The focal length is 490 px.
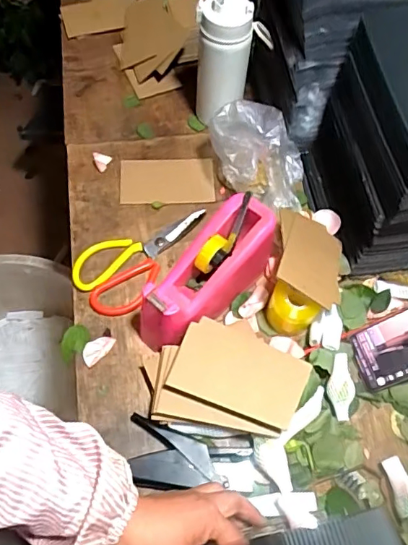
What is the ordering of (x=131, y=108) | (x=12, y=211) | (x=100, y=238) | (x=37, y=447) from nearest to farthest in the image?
(x=37, y=447)
(x=100, y=238)
(x=131, y=108)
(x=12, y=211)

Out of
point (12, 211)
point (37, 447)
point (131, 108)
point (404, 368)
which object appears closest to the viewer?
point (37, 447)

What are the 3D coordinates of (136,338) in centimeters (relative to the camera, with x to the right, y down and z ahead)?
(-8.5, 8.4, 62.0)

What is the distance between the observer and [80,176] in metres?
0.722

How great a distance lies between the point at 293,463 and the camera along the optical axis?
1.832 ft

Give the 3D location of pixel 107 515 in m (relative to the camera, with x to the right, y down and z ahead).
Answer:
(-0.077, 0.195, 0.394)

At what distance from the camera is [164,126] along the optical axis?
78.5 centimetres

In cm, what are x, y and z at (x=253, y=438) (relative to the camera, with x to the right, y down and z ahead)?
(5.6, 18.5, 54.6)

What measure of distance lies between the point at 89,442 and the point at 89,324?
8.56 inches

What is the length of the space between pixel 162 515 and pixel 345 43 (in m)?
0.564

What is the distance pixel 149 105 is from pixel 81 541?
0.638 meters

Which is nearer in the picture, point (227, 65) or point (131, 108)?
point (227, 65)

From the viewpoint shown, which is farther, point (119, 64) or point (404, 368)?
point (119, 64)

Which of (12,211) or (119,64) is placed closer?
(119,64)

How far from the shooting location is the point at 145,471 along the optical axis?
1.736ft

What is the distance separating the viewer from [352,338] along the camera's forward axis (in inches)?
24.31

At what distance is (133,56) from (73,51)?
0.381ft

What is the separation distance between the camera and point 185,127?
2.556ft

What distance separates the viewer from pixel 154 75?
2.641ft

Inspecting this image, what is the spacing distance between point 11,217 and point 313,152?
3.928 ft

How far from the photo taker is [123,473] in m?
0.432

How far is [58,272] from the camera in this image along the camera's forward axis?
114.3cm

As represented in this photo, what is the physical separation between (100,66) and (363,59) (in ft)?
1.450
